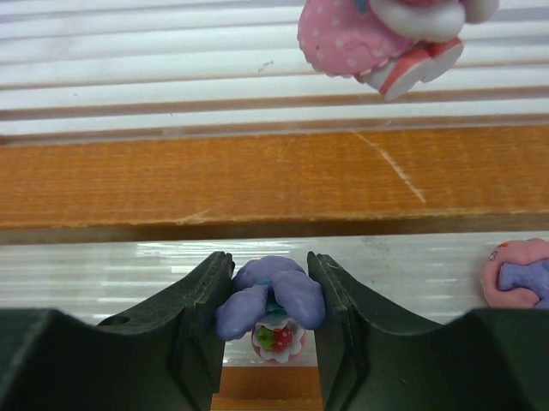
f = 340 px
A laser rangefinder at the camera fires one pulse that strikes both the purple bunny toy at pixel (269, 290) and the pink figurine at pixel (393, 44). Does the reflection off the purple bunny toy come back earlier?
no
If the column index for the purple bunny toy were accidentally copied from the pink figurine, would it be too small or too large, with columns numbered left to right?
too large
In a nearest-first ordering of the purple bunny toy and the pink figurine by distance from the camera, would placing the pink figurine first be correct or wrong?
correct
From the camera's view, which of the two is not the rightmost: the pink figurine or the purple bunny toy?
the purple bunny toy
